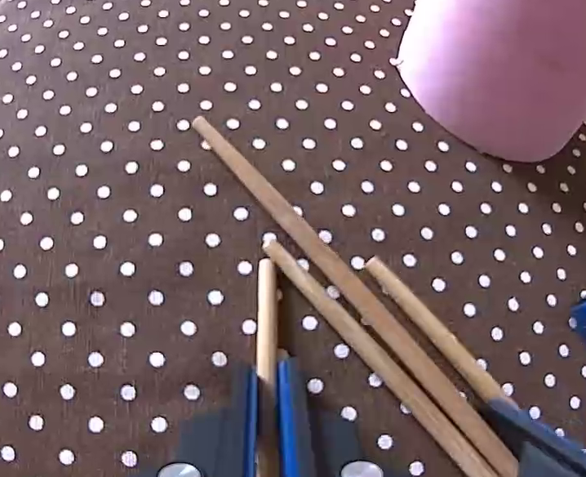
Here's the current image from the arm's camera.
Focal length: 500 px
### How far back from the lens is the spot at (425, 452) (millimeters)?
120 millimeters

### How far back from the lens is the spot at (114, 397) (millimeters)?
119 millimeters

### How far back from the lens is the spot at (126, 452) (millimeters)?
113 millimeters

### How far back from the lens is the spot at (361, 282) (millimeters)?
143 millimeters

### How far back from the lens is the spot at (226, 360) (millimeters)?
128 millimeters

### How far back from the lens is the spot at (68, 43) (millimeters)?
173 millimeters

